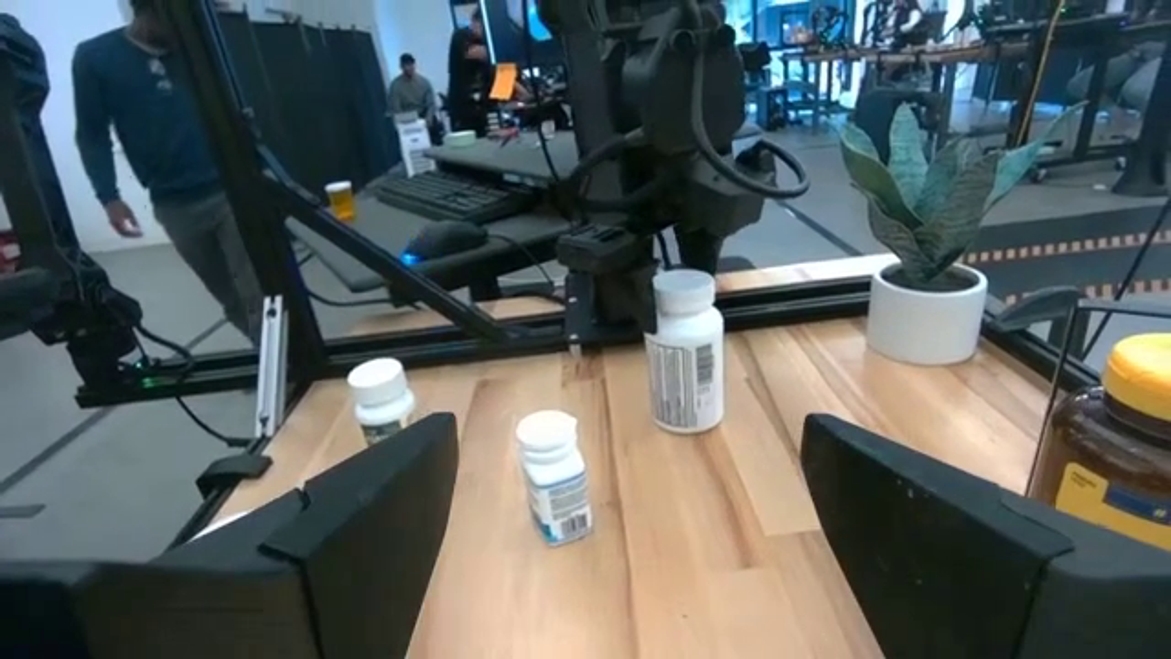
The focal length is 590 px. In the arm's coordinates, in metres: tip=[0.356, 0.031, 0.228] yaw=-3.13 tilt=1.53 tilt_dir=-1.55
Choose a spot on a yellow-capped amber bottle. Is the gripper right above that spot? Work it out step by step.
Yellow-capped amber bottle: at (1104, 460)
Where the gripper would land: below the image
Gap right in the image ≈ 0.174 m
Gap up in the image ≈ 0.090 m
Image right, in the arm's axes = (cos(yaw), sin(yaw)) = (cos(-3.13), sin(-3.13)) = (-1.000, -0.012)
Image up, in the arm's axes = (-sin(yaw), cos(yaw)) = (0.012, -1.000)
Move = gap right × image right + gap up × image up = 0.174 × (-1.000, -0.012) + 0.090 × (0.012, -1.000) = (-0.173, -0.092) m
Target = tip + move = (0.356, 0.031) + (-0.173, -0.092) = (0.183, -0.061) m
Length of the move = √((-0.173)² + (-0.092)²) = 0.196 m
Lined up (within 0.02 m)? 0.196 ≥ 0.02, so no
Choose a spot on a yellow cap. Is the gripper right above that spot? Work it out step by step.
Yellow cap: at (1137, 378)
Where the gripper would land: below the image
Gap right in the image ≈ 0.182 m
Gap up in the image ≈ 0.095 m
Image right, in the arm's axes = (cos(yaw), sin(yaw)) = (cos(-3.13), sin(-3.13)) = (-1.000, -0.012)
Image up, in the arm's axes = (-sin(yaw), cos(yaw)) = (0.012, -1.000)
Move = gap right × image right + gap up × image up = 0.182 × (-1.000, -0.012) + 0.095 × (0.012, -1.000) = (-0.181, -0.097) m
Target = tip + move = (0.356, 0.031) + (-0.181, -0.097) = (0.175, -0.066) m
Length of the move = √((-0.181)² + (-0.097)²) = 0.205 m
Lined up (within 0.02 m)? 0.205 ≥ 0.02, so no
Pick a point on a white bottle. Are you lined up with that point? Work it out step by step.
White bottle: at (685, 346)
Where the gripper would land: below the image
Gap right in the image ≈ 0.054 m
Gap up in the image ≈ 0.334 m
Image right, in the arm's axes = (cos(yaw), sin(yaw)) = (cos(-3.13), sin(-3.13)) = (-1.000, -0.012)
Image up, in the arm's axes = (-sin(yaw), cos(yaw)) = (0.012, -1.000)
Move = gap right × image right + gap up × image up = 0.054 × (-1.000, -0.012) + 0.334 × (0.012, -1.000) = (-0.050, -0.335) m
Target = tip + move = (0.356, 0.031) + (-0.050, -0.335) = (0.306, -0.304) m
Length of the move = √((-0.050)² + (-0.335)²) = 0.339 m
Lined up (within 0.02 m)? 0.339 ≥ 0.02, so no
